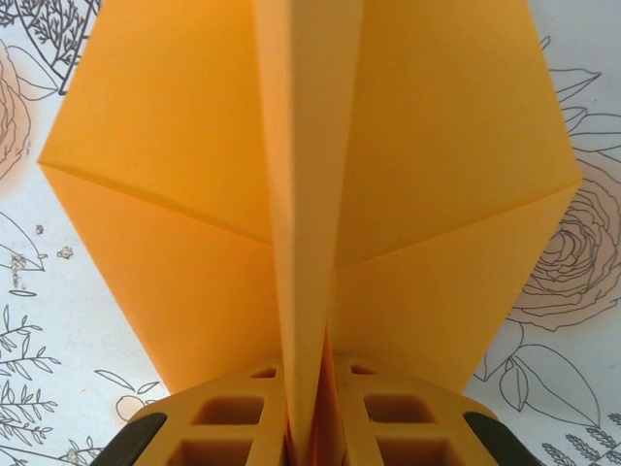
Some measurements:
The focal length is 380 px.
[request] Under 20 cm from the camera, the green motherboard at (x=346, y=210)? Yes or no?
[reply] not in the image
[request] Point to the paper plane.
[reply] (x=185, y=185)
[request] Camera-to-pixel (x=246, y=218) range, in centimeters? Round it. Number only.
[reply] 8
